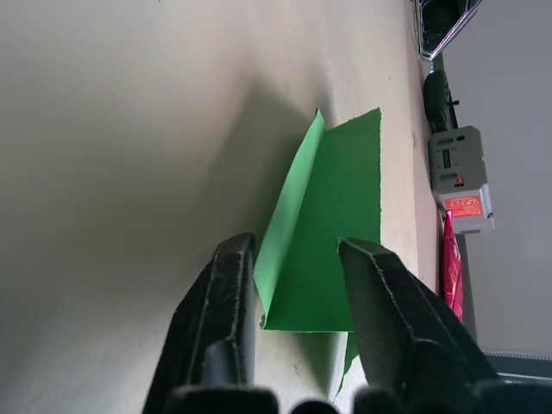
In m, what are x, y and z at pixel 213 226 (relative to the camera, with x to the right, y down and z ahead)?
(-0.019, 0.006, 0.102)

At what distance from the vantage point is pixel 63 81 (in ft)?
0.232

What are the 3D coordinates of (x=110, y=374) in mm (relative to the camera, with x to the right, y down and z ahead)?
(-34, 35, 70)

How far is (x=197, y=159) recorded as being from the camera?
0.330 ft

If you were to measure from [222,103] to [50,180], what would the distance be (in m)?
0.063

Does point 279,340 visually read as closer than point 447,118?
Yes

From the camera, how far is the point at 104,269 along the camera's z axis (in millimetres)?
72

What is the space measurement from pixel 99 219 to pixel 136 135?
2.4 cm

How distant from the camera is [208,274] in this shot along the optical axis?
75 mm

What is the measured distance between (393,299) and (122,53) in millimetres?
85

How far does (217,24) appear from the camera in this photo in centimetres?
11.9

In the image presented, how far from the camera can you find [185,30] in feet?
0.340

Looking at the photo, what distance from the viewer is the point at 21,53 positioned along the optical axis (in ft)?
0.211

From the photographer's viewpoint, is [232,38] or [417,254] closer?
[232,38]

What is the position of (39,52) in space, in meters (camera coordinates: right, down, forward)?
(-0.047, -0.031, 0.067)

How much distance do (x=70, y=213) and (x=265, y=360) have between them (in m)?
0.077

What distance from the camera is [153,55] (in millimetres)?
92

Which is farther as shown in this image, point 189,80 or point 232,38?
point 232,38

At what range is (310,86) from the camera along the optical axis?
18.0 centimetres

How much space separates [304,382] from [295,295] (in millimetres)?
46

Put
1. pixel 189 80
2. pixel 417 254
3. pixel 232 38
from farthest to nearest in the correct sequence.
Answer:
pixel 417 254
pixel 232 38
pixel 189 80

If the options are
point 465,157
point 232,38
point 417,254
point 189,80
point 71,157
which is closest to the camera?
point 71,157

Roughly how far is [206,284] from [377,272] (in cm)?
3.7
